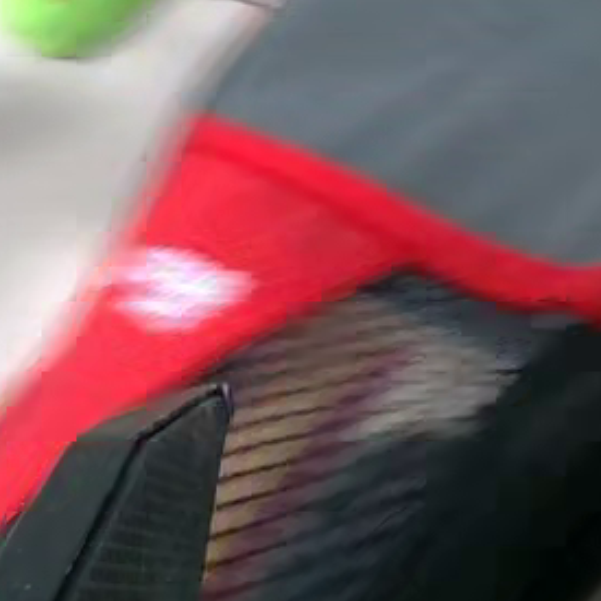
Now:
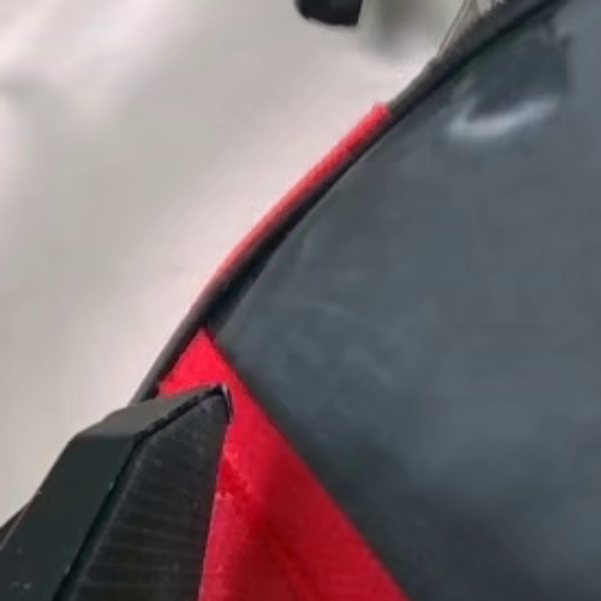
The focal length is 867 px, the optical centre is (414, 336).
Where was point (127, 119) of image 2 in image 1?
out of view
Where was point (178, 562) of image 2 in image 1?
on the gripper
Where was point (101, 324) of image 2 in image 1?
out of view
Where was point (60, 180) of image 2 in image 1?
out of view
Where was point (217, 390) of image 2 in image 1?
on the gripper
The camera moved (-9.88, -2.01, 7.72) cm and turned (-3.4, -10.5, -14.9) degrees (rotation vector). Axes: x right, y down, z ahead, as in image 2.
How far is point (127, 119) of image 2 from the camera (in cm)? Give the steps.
Match in image 1: out of view, so can't triangulate
Estimated depth ≈ 20.8 cm
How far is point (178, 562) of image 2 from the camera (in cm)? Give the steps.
Match in image 1: it moves with the camera, so can't triangulate
Estimated depth ≈ 8.4 cm
